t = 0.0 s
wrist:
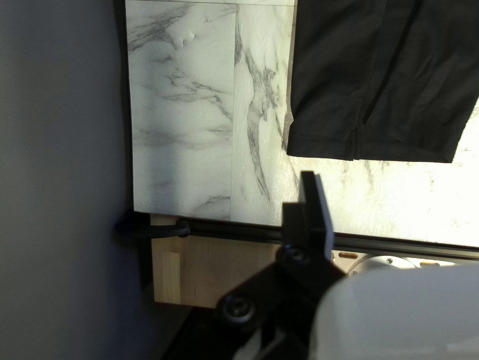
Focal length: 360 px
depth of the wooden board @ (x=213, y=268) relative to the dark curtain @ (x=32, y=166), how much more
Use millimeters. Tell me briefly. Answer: Around 192 mm deeper.
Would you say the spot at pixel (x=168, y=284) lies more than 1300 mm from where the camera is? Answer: nope
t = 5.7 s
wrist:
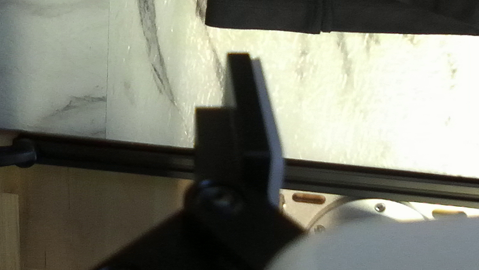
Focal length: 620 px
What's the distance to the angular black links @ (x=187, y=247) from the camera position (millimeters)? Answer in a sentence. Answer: It's about 101 mm away.
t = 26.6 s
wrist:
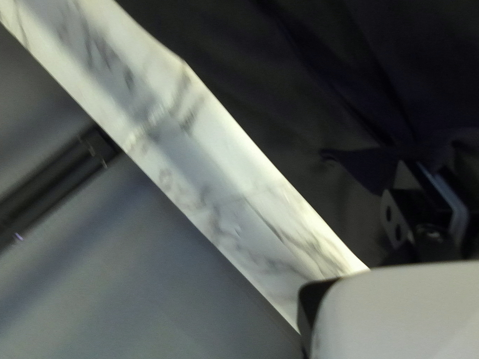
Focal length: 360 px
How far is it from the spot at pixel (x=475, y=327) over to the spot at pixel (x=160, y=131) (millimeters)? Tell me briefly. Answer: Around 398 mm, point to point.
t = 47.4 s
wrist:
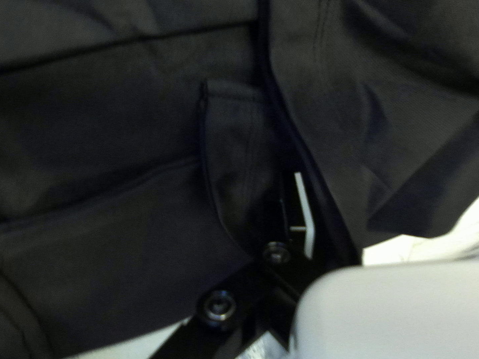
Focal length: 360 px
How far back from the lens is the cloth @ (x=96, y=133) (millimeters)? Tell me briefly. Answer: Approximately 143 mm.
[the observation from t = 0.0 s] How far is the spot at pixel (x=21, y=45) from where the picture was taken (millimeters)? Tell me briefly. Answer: Looks like 389 mm.
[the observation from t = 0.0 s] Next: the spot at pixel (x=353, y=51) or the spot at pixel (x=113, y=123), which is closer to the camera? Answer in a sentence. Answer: That would be the spot at pixel (x=353, y=51).
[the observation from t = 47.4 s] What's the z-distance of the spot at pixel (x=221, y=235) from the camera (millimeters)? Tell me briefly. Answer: 193 mm, roughly.
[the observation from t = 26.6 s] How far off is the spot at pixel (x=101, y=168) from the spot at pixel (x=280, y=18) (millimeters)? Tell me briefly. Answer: Best guess: 373 mm.
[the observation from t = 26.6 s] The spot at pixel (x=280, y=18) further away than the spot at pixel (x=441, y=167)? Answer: yep
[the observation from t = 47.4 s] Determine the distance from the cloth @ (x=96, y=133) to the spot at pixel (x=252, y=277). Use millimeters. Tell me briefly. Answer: 86 mm
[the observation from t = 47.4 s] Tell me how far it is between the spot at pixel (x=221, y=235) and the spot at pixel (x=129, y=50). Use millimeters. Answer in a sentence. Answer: The distance is about 104 mm.
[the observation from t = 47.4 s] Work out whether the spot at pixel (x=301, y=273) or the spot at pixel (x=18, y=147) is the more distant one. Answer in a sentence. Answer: The more distant is the spot at pixel (x=18, y=147).
